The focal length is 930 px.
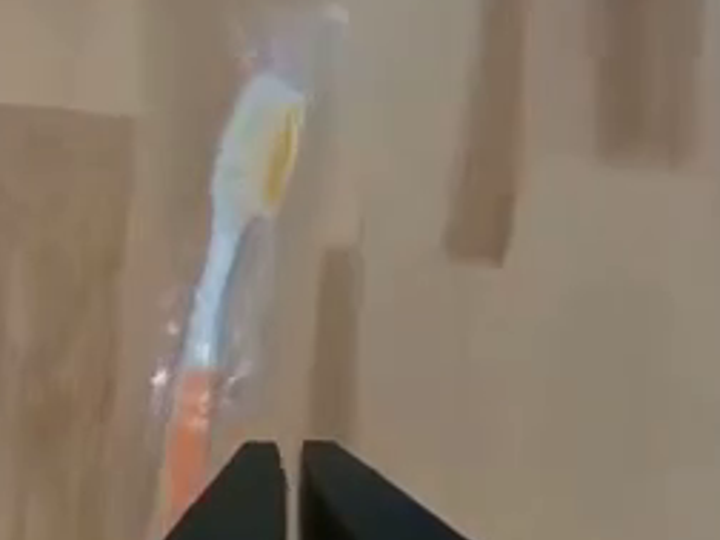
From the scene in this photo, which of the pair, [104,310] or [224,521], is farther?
[104,310]

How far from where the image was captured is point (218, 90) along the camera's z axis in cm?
21.4

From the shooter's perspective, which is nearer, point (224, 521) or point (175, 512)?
point (224, 521)

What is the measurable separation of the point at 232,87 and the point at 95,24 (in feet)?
0.11

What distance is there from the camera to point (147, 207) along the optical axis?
0.683 ft

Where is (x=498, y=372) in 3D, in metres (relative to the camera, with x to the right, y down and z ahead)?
(0.032, 0.025, 0.227)

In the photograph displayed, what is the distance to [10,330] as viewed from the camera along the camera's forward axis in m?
0.20

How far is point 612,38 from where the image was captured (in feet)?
0.79

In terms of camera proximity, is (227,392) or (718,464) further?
(718,464)

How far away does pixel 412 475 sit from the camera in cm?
22.1

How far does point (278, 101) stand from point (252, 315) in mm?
50

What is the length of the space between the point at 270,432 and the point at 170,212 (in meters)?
0.06

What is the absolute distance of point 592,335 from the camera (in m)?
0.23

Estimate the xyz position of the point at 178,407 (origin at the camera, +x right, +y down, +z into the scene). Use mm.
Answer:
(-42, 31, 208)

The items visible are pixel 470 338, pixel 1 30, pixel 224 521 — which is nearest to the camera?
pixel 224 521

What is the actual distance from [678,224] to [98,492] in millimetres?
154

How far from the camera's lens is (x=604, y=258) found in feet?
0.77

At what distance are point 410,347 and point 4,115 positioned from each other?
10.8 cm

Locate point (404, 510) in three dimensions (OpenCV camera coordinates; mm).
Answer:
(4, 22, 86)

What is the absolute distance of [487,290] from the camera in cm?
22.8

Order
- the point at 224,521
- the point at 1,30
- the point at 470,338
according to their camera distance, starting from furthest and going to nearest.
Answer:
the point at 470,338, the point at 1,30, the point at 224,521

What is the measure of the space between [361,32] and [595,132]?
62 mm

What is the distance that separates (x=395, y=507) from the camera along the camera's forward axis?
8.7 centimetres
